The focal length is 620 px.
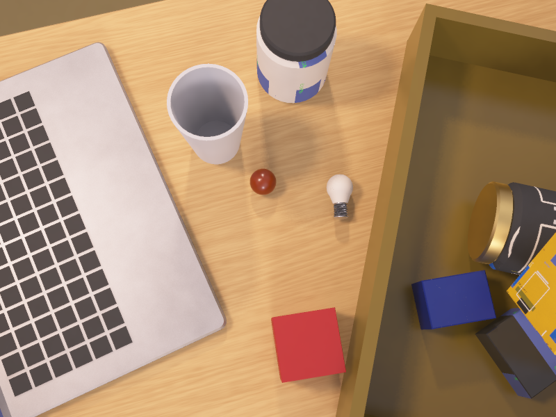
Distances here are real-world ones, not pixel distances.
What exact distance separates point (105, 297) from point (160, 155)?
0.145 m

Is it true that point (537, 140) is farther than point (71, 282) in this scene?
Yes

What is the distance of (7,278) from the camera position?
0.566 meters

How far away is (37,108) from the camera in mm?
600

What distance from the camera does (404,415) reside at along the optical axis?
56.2 cm

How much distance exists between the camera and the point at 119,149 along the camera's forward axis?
0.595 m

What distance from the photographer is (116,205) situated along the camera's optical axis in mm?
584

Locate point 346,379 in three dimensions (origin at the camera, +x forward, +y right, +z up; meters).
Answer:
(0.547, 0.060, -0.151)

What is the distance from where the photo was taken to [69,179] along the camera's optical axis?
0.587 metres

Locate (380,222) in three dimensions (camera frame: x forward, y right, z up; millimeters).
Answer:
(550, 91, -13)

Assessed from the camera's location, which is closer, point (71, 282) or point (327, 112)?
point (71, 282)

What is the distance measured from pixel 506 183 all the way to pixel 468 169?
3.9cm

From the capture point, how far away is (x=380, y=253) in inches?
20.41

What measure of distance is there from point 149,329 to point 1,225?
170 mm

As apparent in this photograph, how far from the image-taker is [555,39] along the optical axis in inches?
22.13

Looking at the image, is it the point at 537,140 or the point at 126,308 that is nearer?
the point at 126,308

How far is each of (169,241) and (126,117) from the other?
0.130 meters
